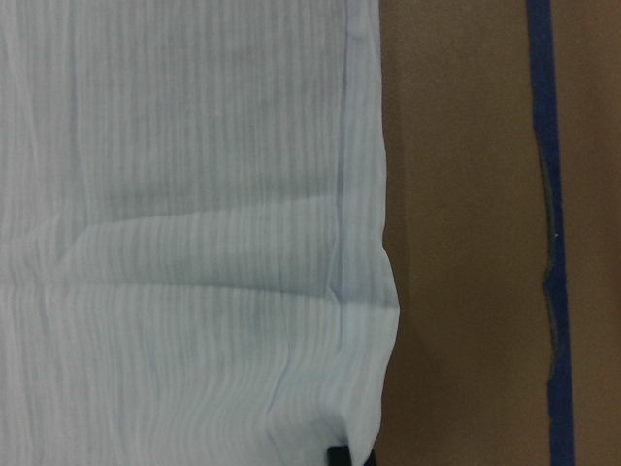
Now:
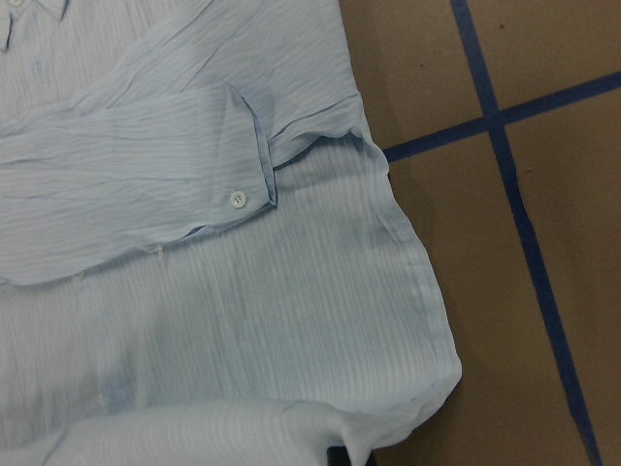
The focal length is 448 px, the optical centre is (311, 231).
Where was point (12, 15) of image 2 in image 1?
out of view
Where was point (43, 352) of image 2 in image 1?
out of view
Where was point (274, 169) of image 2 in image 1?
out of view
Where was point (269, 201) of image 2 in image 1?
out of view
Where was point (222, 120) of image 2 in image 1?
out of view
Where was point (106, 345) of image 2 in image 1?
out of view
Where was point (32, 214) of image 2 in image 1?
out of view
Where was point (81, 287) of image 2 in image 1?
out of view
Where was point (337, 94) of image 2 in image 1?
out of view
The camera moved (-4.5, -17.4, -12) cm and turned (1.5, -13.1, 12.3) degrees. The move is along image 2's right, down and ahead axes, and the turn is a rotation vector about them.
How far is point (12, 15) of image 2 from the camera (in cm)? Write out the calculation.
Match in image 1: out of view, so can't triangulate
Estimated depth ≈ 40.9 cm
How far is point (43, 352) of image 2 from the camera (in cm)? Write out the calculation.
Match in image 1: out of view, so can't triangulate
Estimated depth ≈ 40.1 cm
